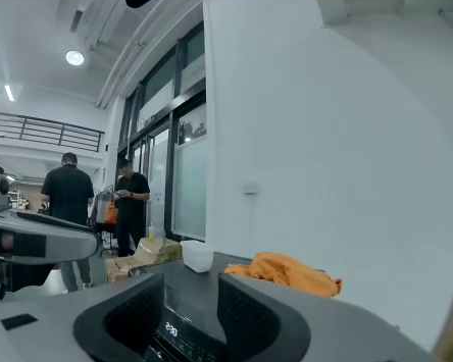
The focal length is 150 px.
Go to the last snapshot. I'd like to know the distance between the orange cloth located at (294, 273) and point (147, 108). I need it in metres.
approx. 3.9 m
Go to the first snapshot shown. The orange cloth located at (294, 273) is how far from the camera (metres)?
approx. 0.4 m
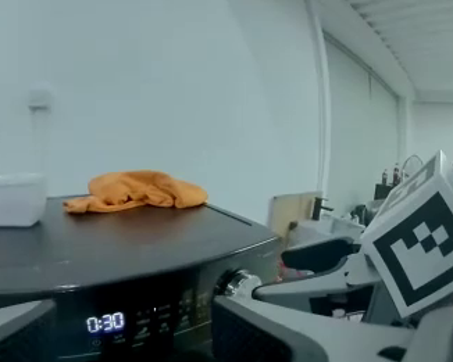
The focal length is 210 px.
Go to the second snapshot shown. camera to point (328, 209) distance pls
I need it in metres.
approx. 1.8 m
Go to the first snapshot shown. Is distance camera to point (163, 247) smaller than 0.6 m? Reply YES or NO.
NO
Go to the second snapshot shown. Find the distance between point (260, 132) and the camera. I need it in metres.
approx. 1.4 m
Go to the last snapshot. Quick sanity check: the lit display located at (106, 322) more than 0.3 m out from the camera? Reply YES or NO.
NO
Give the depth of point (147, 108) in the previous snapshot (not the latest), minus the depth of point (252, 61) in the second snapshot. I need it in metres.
1.9 m
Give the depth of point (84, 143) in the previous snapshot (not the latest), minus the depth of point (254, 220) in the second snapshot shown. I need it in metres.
1.8 m
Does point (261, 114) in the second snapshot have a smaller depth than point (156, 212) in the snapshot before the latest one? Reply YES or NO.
YES
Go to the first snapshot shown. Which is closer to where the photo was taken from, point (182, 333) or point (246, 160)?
point (182, 333)
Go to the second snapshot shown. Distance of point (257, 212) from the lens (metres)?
approx. 1.4 m
